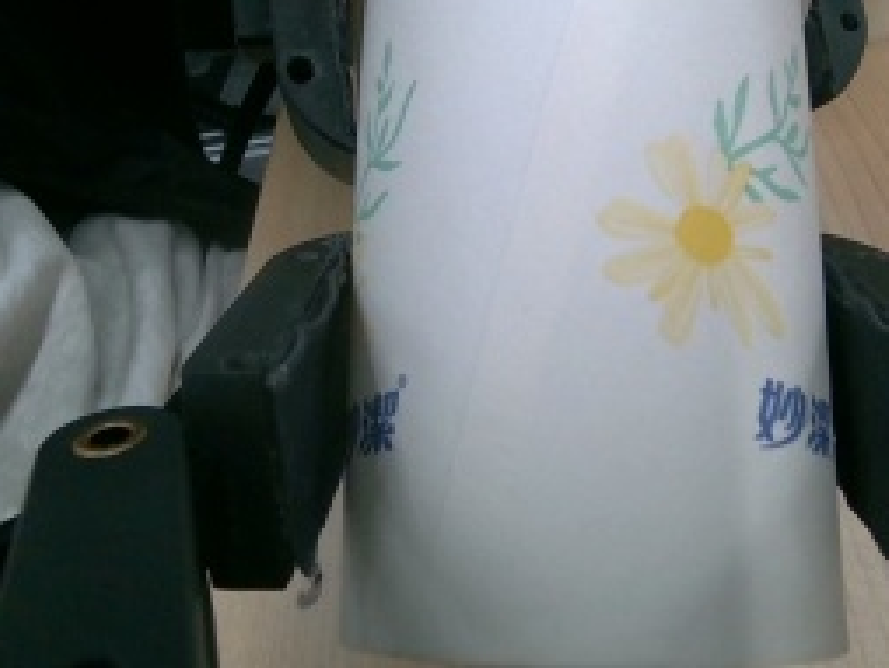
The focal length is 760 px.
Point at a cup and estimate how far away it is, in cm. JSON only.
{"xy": [593, 519], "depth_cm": 6.8}
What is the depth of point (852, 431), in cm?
8.3
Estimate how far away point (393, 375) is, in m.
0.08
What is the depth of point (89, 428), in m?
0.07
